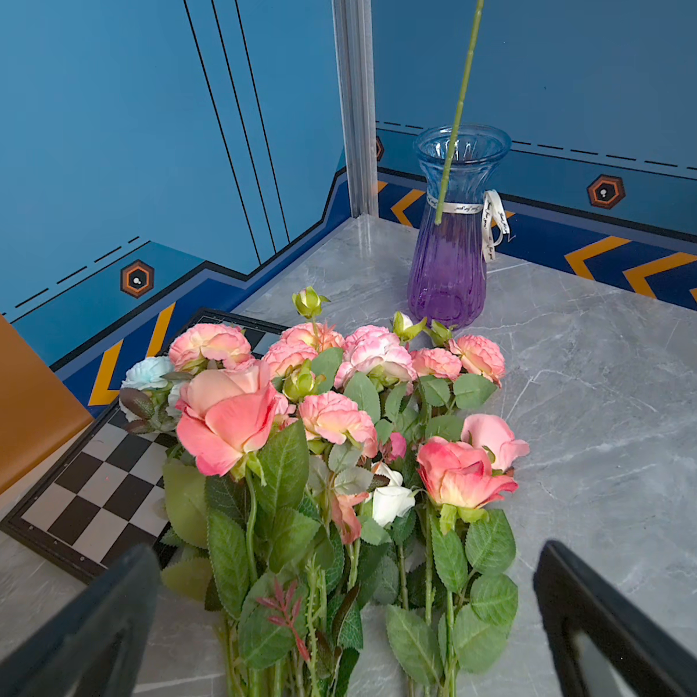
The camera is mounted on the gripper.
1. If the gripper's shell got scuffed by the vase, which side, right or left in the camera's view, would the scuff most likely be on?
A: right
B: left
A
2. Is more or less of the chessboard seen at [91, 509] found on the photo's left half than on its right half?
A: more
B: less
A
